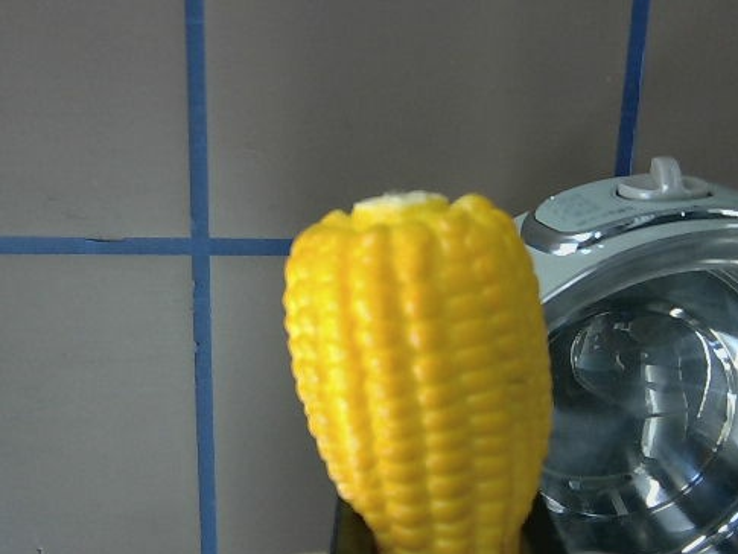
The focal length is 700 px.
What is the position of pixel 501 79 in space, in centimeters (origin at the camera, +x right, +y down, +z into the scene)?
(7.3, -10.9, 38.5)

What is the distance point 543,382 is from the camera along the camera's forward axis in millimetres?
138

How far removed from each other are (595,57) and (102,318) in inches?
12.35

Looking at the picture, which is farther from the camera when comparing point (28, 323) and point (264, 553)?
point (264, 553)

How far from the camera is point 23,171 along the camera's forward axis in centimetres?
38.4

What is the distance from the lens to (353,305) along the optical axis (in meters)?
0.126

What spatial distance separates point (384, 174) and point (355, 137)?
0.026m

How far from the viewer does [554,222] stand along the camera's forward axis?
31.5 cm

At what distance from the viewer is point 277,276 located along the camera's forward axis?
15.94 inches

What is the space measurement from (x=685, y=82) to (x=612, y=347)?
15.5 centimetres

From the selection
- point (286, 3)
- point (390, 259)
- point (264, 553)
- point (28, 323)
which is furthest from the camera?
point (264, 553)

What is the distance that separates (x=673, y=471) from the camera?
40.1cm

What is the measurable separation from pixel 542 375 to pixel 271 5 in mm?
296

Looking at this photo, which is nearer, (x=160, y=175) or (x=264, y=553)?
(x=160, y=175)

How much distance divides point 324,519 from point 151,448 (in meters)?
0.115

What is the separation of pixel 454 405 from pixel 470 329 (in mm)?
14

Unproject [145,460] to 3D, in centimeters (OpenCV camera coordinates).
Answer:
(-13.4, 11.0, 42.7)

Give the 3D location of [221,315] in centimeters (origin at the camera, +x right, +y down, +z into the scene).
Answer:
(-8.5, 2.2, 40.8)

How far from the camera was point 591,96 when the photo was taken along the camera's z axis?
39.0 cm

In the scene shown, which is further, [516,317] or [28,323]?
[28,323]

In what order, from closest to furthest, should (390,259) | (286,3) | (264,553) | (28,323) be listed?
(390,259) < (286,3) < (28,323) < (264,553)

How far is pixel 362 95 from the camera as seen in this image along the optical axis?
384 millimetres

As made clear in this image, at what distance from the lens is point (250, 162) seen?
38.9 centimetres
